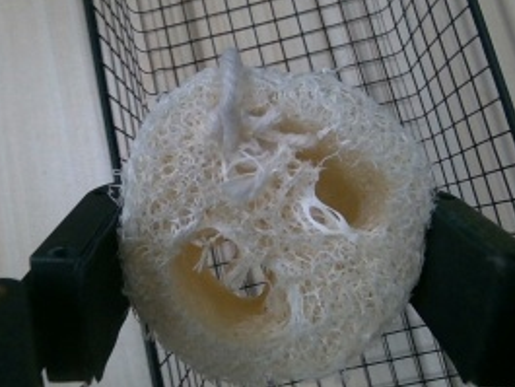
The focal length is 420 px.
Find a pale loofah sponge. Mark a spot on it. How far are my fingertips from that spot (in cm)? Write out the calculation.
Where the fingertips would meet: pixel (258, 201), depth ≈ 11.2 cm
Pale loofah sponge: pixel (278, 201), depth ≈ 6.7 cm
Ahead = object depth - fingertip depth = 6.7 - 11.2 = -4.5 cm
Right of the fingertips ≈ 0.0 cm
Down from the fingertips ≈ -0.3 cm
Distance = √(ahead² + right² + down²) = √((-4.5)² + 0.0² + (-0.3)²) = 4.5 cm
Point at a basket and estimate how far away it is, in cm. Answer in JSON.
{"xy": [358, 10], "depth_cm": 24.1}
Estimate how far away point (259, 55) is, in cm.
24.3
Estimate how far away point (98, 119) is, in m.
0.249
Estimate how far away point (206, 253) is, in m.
0.069
